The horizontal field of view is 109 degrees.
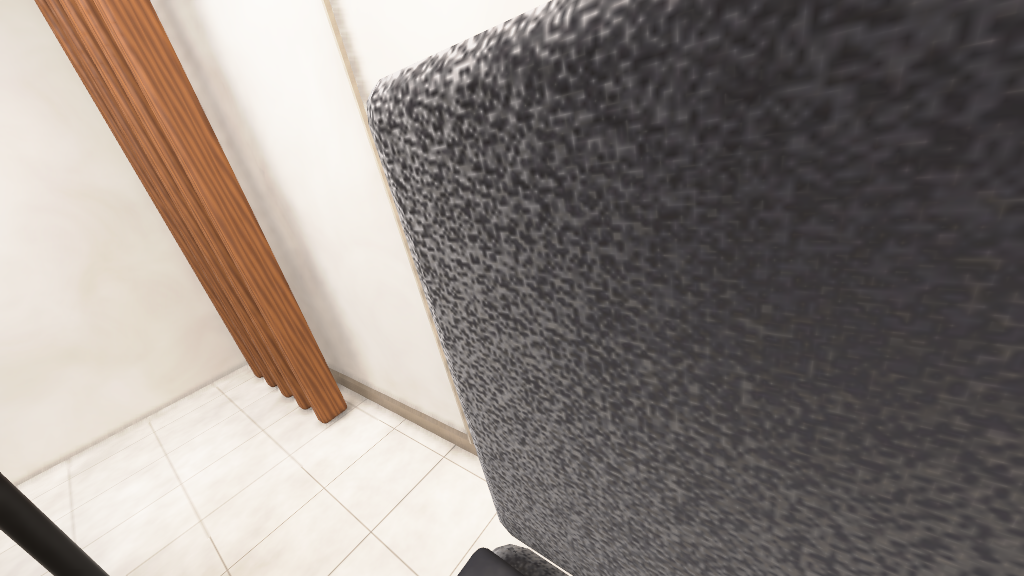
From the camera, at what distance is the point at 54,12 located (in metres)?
1.314

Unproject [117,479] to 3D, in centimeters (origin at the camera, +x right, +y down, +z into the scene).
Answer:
(-165.9, 80.5, 155.6)

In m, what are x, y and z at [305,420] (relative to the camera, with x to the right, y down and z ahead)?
(-0.927, 0.595, 1.661)

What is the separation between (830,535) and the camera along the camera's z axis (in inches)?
6.10

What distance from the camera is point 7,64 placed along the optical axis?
5.034 ft

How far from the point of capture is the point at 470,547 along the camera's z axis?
998 millimetres

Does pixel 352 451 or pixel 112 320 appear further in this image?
pixel 112 320

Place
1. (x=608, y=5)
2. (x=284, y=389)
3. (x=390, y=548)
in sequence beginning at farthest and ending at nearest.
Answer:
1. (x=284, y=389)
2. (x=390, y=548)
3. (x=608, y=5)

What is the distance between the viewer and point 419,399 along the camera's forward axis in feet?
4.630

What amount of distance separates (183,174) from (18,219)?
1.009 meters

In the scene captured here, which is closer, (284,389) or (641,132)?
(641,132)

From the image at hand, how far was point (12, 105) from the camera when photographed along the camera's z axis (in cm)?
155.3

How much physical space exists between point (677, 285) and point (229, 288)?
1.953m

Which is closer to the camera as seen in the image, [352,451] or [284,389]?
[352,451]

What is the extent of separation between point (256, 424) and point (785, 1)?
216.0 centimetres

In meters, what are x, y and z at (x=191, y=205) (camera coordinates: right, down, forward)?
(-1.162, -0.299, 1.342)

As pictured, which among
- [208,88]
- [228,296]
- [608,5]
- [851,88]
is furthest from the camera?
[228,296]

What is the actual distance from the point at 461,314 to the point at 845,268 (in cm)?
19.2

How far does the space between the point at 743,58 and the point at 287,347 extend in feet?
5.456

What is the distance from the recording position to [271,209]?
4.842ft

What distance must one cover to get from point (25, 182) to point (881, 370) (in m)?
2.710

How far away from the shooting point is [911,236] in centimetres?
10.1

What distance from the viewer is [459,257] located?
0.223m
